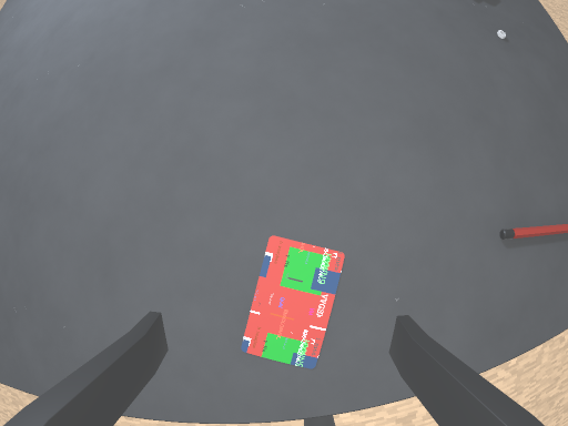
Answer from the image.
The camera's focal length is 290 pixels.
left or right for the pencil at (533, 231)
Hmm, right.
The surface at (303, 101): left or right of the hand?
Pretty sure it's right.
My fingers vs the card at (292, 302): how far apart, left to right? Give it in meters.
I'd say 0.008m to the right.
How far across, left or right, is the surface at (101, 161) from the jaws? Give it in meters.
That's 0.160m to the left.
